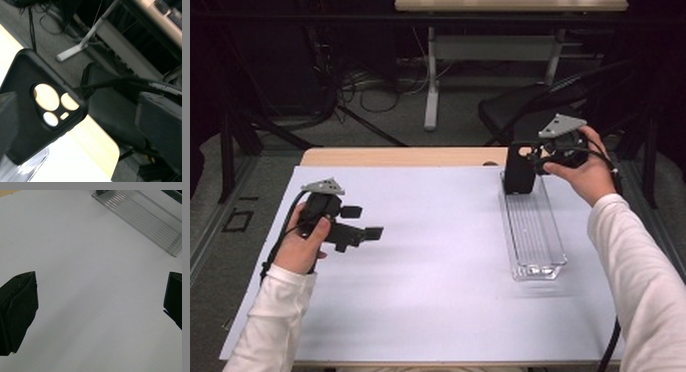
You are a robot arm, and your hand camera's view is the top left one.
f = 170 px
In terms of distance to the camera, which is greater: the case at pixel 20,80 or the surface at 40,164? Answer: The surface at 40,164
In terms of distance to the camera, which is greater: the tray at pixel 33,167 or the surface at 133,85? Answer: The surface at 133,85
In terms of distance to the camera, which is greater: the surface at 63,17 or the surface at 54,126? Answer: The surface at 63,17
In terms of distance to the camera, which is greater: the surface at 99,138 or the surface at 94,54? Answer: The surface at 94,54
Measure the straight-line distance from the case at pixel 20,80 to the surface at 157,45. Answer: ~174.6cm
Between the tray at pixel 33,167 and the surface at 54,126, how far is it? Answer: ~12.6cm
